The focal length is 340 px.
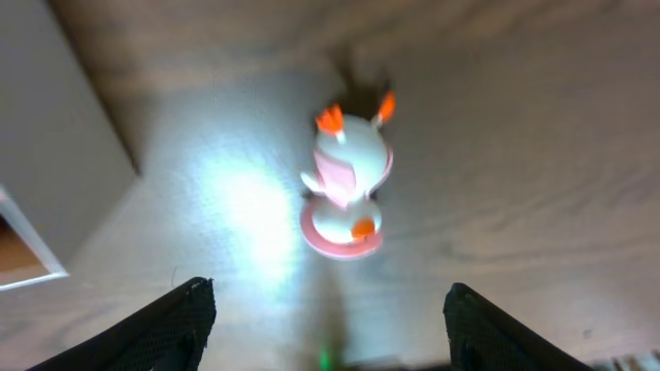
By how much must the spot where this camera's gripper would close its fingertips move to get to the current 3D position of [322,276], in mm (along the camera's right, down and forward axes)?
(-5, 57, 236)

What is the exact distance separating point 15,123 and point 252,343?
302mm

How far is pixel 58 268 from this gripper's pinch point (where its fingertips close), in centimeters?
16.1

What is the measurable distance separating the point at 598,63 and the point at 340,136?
0.691ft

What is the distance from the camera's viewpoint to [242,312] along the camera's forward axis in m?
0.345

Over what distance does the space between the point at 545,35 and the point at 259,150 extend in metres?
0.226

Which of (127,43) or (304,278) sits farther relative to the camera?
(304,278)

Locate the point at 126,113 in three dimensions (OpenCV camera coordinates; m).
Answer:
(-0.145, -0.051, 0.240)

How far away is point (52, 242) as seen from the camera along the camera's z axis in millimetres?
169

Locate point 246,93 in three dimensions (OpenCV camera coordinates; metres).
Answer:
(-0.058, -0.065, 0.240)

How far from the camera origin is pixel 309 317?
35.9 cm

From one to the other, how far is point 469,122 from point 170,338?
0.257 m

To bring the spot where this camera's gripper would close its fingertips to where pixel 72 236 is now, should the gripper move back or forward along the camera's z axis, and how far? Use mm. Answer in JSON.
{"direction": "forward", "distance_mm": 88}

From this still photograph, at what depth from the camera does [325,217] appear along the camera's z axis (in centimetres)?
24.9

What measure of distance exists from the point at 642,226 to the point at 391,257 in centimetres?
26.0

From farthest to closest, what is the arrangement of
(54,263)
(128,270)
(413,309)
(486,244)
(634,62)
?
(413,309) > (486,244) > (128,270) > (634,62) > (54,263)

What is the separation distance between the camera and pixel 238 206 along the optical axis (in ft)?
0.931

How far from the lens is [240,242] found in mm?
302

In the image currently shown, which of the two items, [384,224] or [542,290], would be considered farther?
[542,290]

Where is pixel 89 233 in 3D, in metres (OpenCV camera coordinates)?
(-0.140, 0.029, 0.196)

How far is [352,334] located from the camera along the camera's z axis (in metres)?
0.380

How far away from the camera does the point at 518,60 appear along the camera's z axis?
0.804 ft

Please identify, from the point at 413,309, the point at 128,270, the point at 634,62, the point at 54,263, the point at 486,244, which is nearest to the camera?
the point at 54,263

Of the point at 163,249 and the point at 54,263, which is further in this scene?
the point at 163,249

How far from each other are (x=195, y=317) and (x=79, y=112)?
19.5 cm

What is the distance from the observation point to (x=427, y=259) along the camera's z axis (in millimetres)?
332

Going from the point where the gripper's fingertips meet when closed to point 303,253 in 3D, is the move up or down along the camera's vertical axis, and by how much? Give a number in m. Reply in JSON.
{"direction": "down", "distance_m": 0.030}
